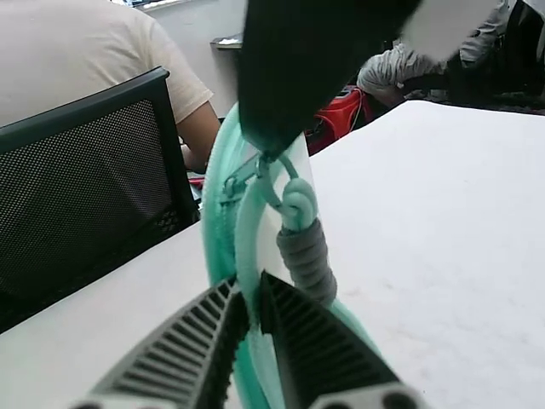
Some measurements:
The mint pouch located at 217,229 and the spot at pixel 8,241 sit about 597mm from each other.
When the mint pouch located at 217,229 and the spot at pixel 152,341 are compared by camera distance, the farther is the mint pouch located at 217,229.
In camera coordinates, the spot at pixel 8,241 has a depth of 588mm.
Along the camera's viewing axis, the spot at pixel 427,254 is 353mm out.
Between the spot at pixel 427,254 and the spot at pixel 421,225, the distance is 44mm.
Judging by eye, the spot at pixel 524,138 is 493mm from the camera.
